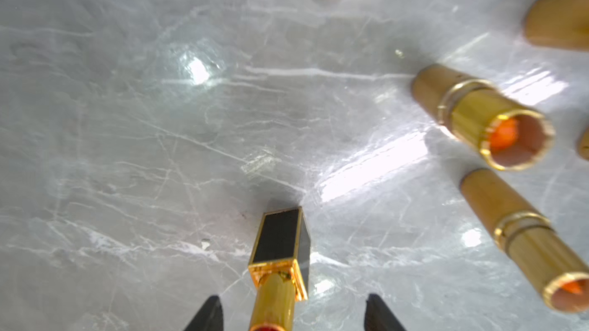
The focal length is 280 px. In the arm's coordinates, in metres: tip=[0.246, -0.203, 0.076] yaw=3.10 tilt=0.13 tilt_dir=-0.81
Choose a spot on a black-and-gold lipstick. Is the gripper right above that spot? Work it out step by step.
Black-and-gold lipstick: at (279, 278)
Going straight down, the gripper lands at: (304, 225)
Gap right in the picture ≈ -0.009 m
Gap up in the picture ≈ -0.010 m
Picture right, in the arm's axes = (cos(yaw), sin(yaw)) = (cos(3.10), sin(3.10)) = (-0.999, 0.042)
Picture up, in the arm's axes = (-sin(yaw), cos(yaw)) = (-0.042, -0.999)
Move = gap right × picture right + gap up × picture up = -0.009 × (-0.999, 0.042) + (-0.010) × (-0.042, -0.999) = (0.009, 0.010) m
New position = tip + move = (0.246, -0.203) + (0.009, 0.010) = (0.255, -0.193) m
Distance to move = √(0.009² + 0.010²) = 0.013 m
Lined up (within 0.02 m)? 0.013 < 0.02, so yes
